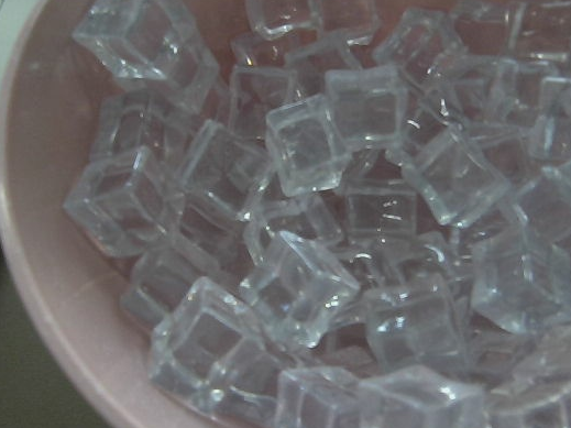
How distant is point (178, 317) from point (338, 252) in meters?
0.058

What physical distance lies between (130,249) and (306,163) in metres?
0.061

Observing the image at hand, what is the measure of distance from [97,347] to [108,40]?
8.6 cm

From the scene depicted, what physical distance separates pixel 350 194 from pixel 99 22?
0.311 feet

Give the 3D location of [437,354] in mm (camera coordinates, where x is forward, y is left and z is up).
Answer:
(143, -43, -40)

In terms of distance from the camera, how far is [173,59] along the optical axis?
165 millimetres

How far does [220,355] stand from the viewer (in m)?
0.135

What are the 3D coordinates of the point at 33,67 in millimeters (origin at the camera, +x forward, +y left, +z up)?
(136, 66, 38)

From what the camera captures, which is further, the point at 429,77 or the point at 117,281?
the point at 429,77

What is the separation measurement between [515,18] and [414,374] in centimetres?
13.8

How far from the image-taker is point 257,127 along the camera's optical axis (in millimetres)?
186

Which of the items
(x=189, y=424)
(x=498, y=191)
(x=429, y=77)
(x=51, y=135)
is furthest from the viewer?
(x=429, y=77)

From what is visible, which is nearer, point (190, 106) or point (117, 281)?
point (117, 281)

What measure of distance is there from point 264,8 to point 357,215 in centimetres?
8.7

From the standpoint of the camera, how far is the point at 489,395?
0.123 meters

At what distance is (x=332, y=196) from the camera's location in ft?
0.593

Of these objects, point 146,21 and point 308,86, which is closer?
point 146,21

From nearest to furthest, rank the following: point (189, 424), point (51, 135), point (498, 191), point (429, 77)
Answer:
1. point (189, 424)
2. point (51, 135)
3. point (498, 191)
4. point (429, 77)

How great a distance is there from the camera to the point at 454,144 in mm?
168

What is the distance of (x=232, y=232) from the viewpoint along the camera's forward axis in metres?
0.171

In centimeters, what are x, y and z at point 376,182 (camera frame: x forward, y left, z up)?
(18.0, -3.2, 1.1)

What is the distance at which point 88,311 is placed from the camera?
0.126m

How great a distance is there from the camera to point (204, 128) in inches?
6.59
